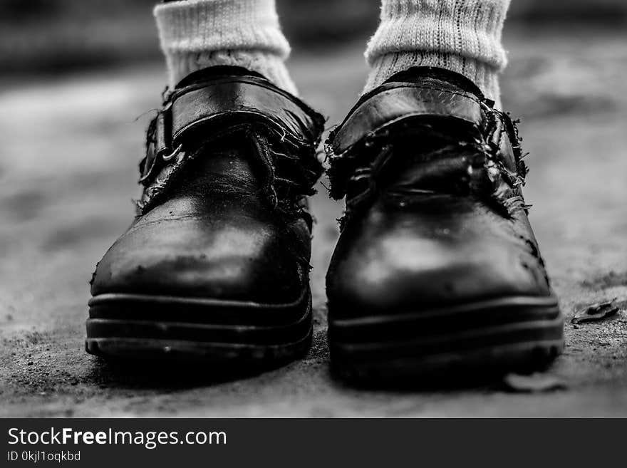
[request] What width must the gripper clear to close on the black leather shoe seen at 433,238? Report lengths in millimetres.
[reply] 71
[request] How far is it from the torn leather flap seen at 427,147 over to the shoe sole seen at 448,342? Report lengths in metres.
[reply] 0.085
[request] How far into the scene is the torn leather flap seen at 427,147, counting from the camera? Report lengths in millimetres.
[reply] 425
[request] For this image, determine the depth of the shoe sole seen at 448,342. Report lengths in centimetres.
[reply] 37.8
